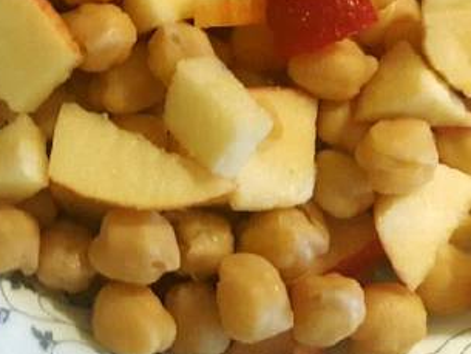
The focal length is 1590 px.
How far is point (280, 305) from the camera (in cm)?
25.6
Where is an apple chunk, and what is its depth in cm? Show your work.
Position in the image: (125, 166)
Edge pixels: (54, 142), (223, 197)
Size in pixels = sqrt((223 - 54)^2 + (197 - 142)^2) = 178 px
True size ≈ 2.9 cm
Distance from the camera = focal length * true size / size in pixels = 1590 * 2.9 / 178 = 25.9 cm
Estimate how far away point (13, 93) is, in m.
0.263
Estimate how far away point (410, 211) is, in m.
0.264
